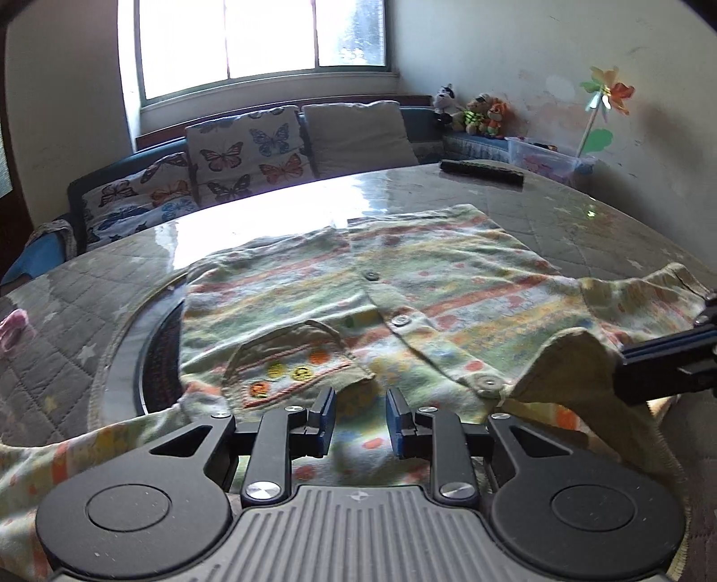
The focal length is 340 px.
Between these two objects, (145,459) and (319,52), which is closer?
(145,459)

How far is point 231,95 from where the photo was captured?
6.265ft

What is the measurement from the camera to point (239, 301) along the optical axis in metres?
0.272

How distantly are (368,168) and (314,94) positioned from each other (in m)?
1.103

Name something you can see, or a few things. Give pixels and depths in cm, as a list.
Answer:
- chest pocket (291, 367): 20.8 cm

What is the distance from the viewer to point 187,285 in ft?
0.947

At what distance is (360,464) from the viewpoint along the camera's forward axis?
15.1 cm

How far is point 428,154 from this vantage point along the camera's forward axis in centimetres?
194.0

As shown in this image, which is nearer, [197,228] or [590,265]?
[590,265]

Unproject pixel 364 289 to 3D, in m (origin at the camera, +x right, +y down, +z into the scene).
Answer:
(0.003, -0.021, 0.273)

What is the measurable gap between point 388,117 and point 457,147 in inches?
19.45

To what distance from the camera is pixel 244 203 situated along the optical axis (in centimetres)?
47.8

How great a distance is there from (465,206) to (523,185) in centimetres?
24.8

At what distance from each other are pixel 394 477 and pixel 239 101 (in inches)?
103.03

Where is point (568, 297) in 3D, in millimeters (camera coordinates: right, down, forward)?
(175, -14, 242)

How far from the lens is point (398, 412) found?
117mm

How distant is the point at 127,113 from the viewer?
1.234 m

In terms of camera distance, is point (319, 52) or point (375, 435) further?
point (319, 52)
